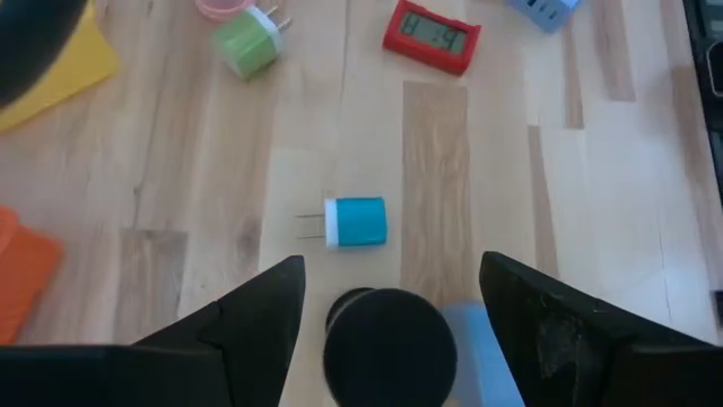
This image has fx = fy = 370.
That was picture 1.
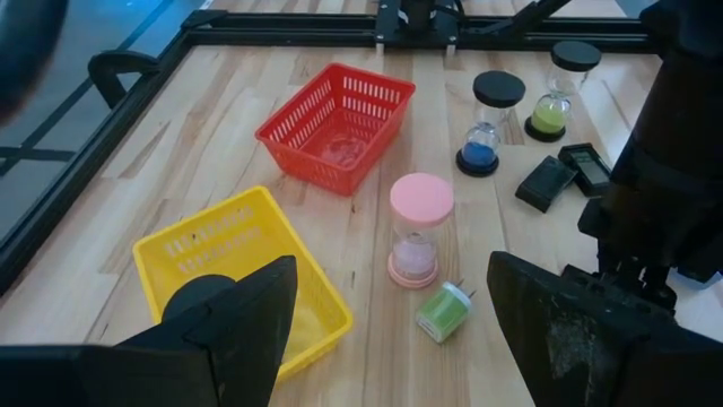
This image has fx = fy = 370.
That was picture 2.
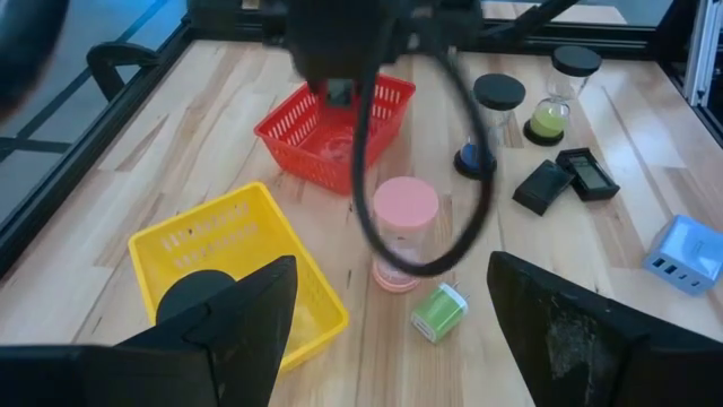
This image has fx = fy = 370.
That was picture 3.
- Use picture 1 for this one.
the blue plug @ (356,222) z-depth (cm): 20
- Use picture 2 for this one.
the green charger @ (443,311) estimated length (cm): 4
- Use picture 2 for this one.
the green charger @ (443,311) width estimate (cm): 3
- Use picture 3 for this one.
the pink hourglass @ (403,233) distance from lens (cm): 25
